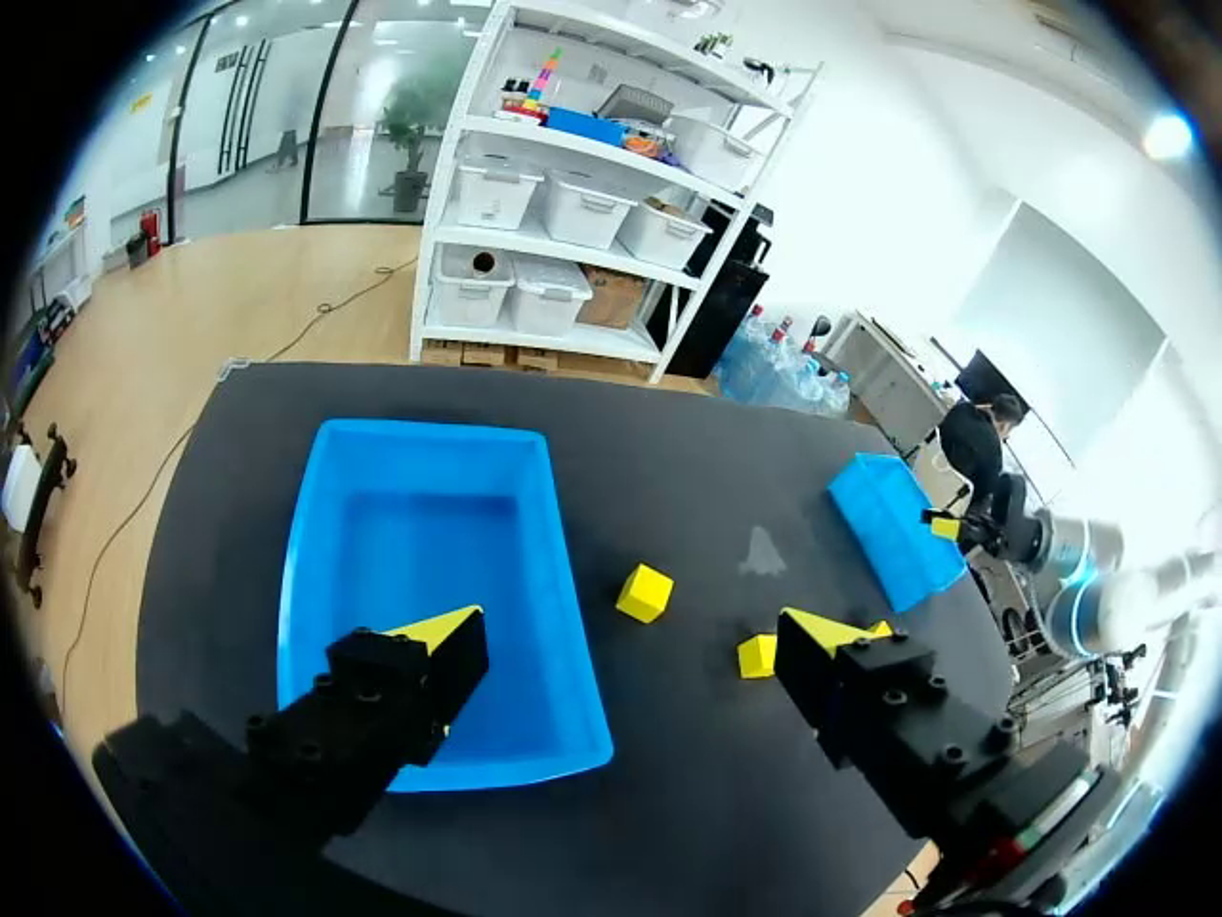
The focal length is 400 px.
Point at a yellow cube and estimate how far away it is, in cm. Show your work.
Location: (646, 591)
Edges: (634, 617), (657, 571)
Size in pixels = sqrt((657 - 634)**2 + (617 - 571)**2) = 51 px
True size ~ 4.0 cm
Depth = focal length * true size / size in pixels = 400 * 4.0 / 51 = 31.4 cm
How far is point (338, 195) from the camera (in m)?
1.75
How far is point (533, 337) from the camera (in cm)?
151.7
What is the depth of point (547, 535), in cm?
25.2
